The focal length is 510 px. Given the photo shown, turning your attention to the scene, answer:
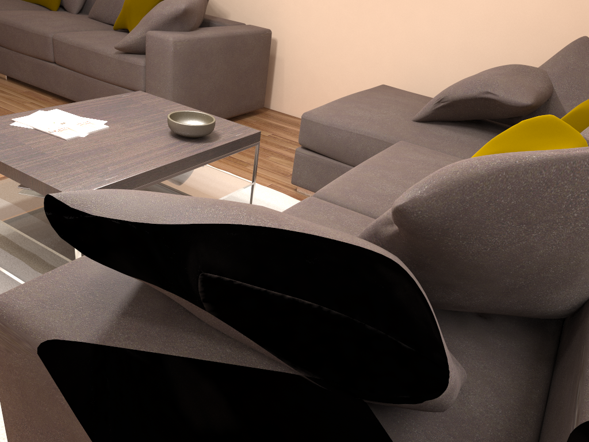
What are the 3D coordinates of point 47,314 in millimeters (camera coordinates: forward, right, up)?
(915, -443, -168)

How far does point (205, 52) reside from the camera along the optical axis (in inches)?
149

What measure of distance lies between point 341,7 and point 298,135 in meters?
1.11

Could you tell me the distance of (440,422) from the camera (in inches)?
41.9

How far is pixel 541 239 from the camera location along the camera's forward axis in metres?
0.99

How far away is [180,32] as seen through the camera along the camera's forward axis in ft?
12.1

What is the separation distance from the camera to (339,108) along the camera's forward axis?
318 cm

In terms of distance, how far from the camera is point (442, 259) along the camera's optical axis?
105 centimetres

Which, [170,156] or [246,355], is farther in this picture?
[170,156]

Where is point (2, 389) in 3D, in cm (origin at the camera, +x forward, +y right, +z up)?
(100, -57, -33)

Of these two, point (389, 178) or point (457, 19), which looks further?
point (457, 19)

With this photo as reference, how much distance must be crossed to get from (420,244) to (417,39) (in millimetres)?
3420

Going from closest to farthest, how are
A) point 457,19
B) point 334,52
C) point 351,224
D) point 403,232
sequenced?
point 403,232 → point 351,224 → point 457,19 → point 334,52

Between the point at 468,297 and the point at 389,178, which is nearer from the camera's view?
the point at 468,297

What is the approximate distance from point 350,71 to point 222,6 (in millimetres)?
1458

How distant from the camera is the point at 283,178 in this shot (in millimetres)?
3518

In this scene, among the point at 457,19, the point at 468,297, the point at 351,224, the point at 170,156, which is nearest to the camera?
the point at 468,297

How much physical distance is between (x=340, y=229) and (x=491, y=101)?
1510 mm

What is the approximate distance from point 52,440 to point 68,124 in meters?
1.67

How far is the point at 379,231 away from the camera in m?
1.14

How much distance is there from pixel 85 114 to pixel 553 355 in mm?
2197

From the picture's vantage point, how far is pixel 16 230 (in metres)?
2.03

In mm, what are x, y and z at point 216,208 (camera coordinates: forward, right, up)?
(942, -144, 24)
